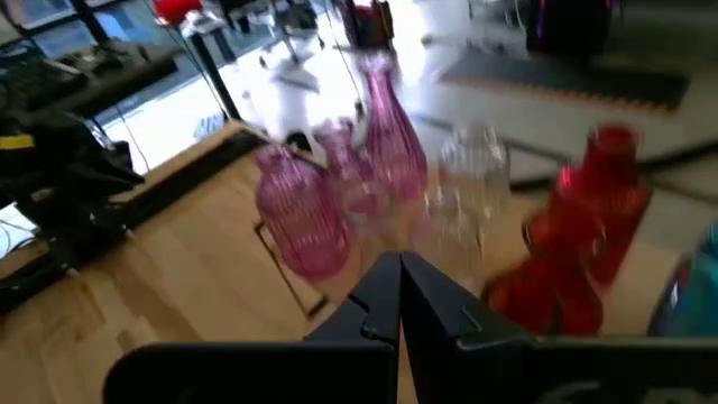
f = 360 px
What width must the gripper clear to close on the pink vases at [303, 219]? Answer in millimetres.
Approximately 64 millimetres.
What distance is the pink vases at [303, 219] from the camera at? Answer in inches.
Approximately 12.0 inches.
